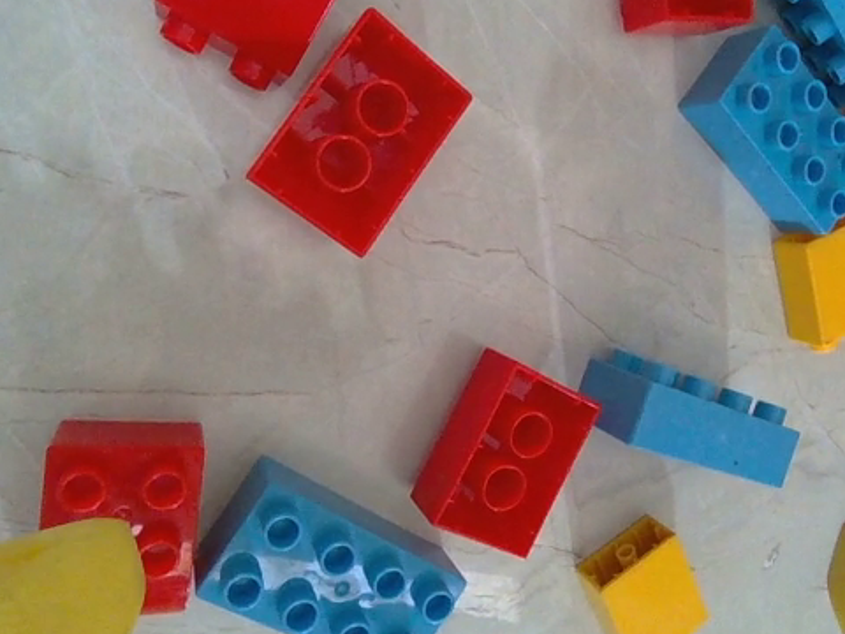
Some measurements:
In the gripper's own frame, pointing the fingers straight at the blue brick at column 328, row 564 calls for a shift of 3.8 centimeters left and 6.2 centimeters down.
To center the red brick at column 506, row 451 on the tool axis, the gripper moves 0.7 centimeters right and 5.0 centimeters down.
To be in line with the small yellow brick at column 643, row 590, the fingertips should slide 5.2 centimeters right.
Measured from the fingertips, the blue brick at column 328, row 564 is 9.2 centimeters away.
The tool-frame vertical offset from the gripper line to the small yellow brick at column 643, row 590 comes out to 10.9 centimeters down.
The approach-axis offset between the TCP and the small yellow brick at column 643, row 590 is 8.8 centimeters.
